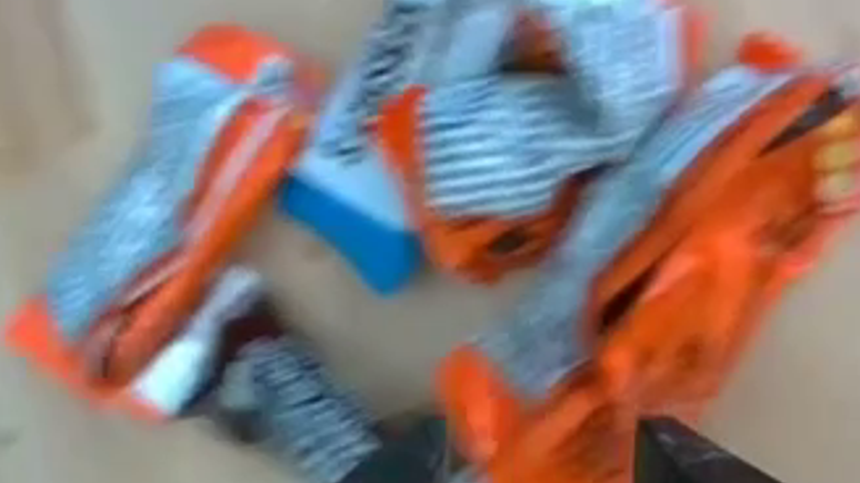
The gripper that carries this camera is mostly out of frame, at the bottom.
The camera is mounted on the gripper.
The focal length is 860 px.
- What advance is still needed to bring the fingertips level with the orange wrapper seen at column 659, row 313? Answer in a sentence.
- It's 0.018m.
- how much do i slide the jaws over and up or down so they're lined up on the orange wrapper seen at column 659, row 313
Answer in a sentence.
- The move is 0.015m right and 0.014m up.
